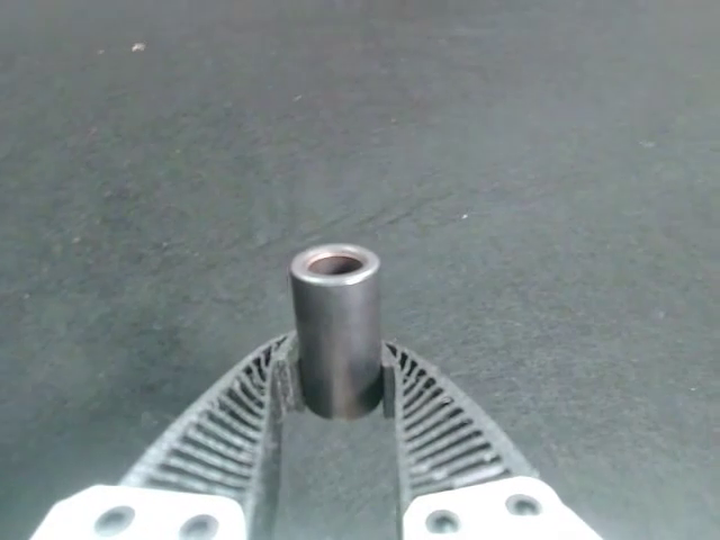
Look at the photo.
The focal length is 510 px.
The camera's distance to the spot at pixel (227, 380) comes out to 106 mm.
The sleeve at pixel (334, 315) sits 109 mm from the camera.
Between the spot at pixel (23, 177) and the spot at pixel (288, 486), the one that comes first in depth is the spot at pixel (288, 486).
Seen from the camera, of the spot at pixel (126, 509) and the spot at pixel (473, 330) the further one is the spot at pixel (473, 330).
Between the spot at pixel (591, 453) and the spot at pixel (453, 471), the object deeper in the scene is the spot at pixel (591, 453).
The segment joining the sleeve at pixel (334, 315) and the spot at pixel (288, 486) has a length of 85 mm.
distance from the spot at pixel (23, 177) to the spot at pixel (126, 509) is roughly 190 mm
